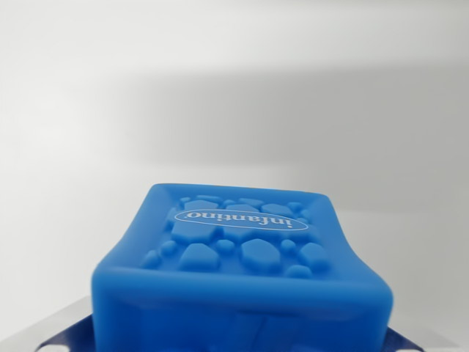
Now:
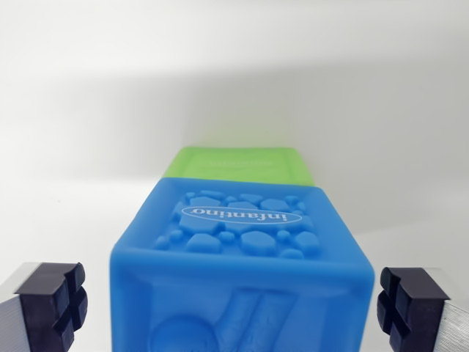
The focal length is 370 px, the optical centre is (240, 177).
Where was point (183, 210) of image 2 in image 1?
moved
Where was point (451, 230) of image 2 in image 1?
[54, 228]
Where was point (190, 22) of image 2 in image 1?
out of view
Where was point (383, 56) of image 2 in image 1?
out of view
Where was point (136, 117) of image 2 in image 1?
out of view
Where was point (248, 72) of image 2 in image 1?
out of view
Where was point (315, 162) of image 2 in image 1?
out of view
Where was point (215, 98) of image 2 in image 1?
out of view
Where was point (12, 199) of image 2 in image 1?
out of view
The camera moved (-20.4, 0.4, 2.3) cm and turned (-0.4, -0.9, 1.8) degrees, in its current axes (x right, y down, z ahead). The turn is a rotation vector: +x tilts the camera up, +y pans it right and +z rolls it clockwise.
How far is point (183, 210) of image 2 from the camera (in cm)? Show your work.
In image 1: it moved, so can't triangulate
Depth by eye ~ 9.9 cm
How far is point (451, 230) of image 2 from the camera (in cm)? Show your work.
In image 1: (54, 228)
Lens distortion: small
Without the rotation = (54, 228) rotated by (0.4, 0.9, -1.8) degrees = (63, 231)
Disparity in x = 63 - 451 = -388 px
Pixels from centre = 63 - 240 = -177 px
Depth = (focal length * move right - pixels from centre * move ahead) / disparity = (370 * (-20.4) - (-177) * 2.3) / (-388) = (-7548 - (-407.1)) / (-388) = -7140.9 / (-388) = 18.4 cm
